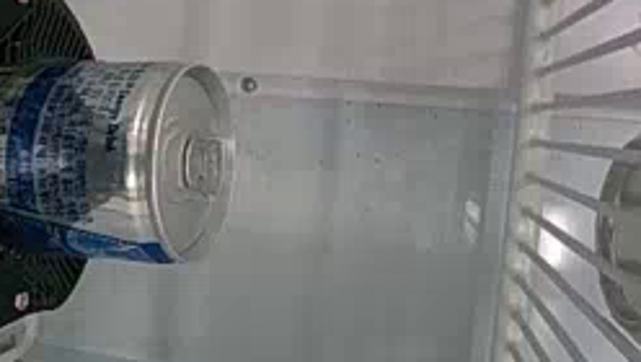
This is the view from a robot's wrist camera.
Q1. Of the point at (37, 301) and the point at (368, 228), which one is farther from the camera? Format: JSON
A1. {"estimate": "point at (368, 228)"}

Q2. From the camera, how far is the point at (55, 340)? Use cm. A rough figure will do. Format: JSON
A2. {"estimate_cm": 36}

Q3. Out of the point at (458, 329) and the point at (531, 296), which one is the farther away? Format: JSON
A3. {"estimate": "point at (458, 329)"}

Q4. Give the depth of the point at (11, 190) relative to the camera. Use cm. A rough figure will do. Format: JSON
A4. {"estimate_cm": 13}

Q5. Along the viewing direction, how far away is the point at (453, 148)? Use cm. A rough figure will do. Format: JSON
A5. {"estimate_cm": 32}

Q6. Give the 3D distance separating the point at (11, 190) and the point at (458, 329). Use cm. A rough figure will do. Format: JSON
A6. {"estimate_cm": 27}

